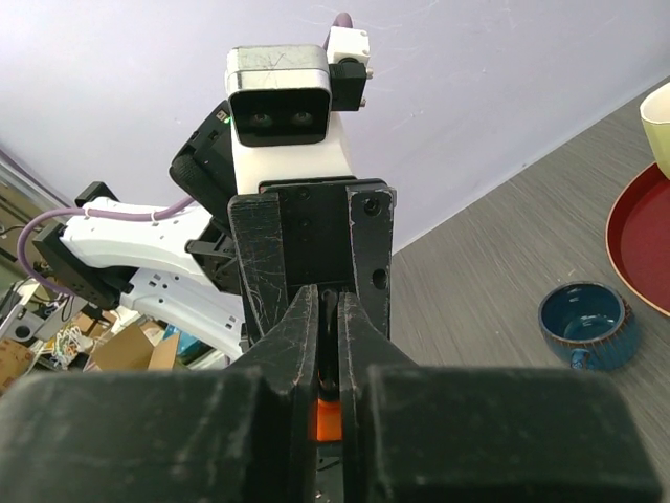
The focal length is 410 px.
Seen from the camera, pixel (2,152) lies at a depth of 66.8 cm.
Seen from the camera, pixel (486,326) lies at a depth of 53.7 cm.
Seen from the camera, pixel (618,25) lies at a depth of 64.7 cm.
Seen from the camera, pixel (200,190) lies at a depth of 25.6 cm.
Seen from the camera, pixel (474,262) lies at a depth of 62.4 cm.
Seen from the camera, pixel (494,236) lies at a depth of 63.5 cm.
